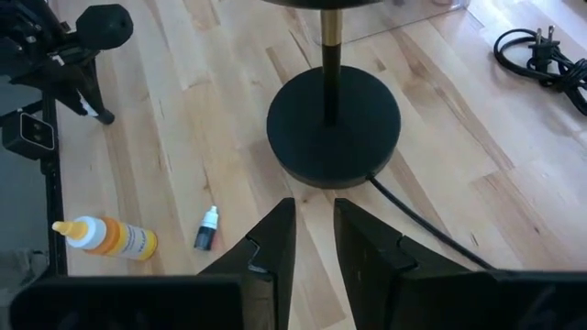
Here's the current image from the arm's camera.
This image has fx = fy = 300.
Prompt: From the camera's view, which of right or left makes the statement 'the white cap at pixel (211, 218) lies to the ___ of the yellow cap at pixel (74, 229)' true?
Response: right

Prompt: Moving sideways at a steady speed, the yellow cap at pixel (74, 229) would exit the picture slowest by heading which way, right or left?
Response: right

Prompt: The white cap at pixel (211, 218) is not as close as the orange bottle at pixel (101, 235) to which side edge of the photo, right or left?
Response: left

